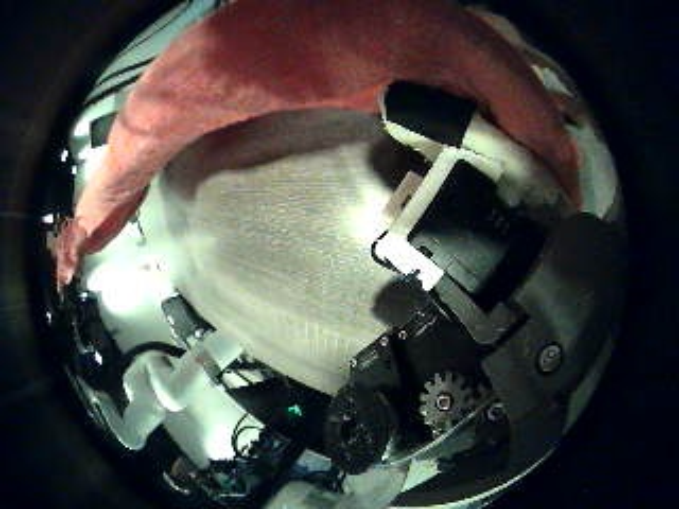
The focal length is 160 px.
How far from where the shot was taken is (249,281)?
148 mm

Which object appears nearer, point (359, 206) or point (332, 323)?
point (359, 206)

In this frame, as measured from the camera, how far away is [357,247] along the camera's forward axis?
9.3cm

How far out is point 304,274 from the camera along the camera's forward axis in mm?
115

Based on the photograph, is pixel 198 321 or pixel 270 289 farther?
pixel 198 321

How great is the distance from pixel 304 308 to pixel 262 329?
9.2 centimetres

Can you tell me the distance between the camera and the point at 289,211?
0.103m

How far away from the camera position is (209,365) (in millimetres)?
273

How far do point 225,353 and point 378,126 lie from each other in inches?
20.54

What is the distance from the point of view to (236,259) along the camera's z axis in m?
0.147

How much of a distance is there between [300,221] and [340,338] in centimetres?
9.8

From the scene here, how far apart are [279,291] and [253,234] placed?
5.4 centimetres

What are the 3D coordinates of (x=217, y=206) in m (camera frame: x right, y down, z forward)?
(-0.118, -0.044, 0.137)

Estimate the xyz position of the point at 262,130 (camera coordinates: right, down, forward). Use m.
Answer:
(-0.052, -0.087, 0.092)

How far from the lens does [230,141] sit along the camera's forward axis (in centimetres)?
10.6

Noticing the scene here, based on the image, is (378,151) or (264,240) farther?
(264,240)

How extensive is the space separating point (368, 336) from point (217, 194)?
0.187 metres

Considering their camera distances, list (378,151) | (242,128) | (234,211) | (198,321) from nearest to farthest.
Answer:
(378,151)
(242,128)
(234,211)
(198,321)

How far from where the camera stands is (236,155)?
108mm

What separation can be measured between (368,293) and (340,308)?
2.6 cm

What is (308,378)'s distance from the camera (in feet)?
0.571

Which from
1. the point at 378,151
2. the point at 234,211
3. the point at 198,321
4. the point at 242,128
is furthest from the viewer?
the point at 198,321

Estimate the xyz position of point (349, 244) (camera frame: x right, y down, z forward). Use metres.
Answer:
(0.009, -0.003, 0.094)
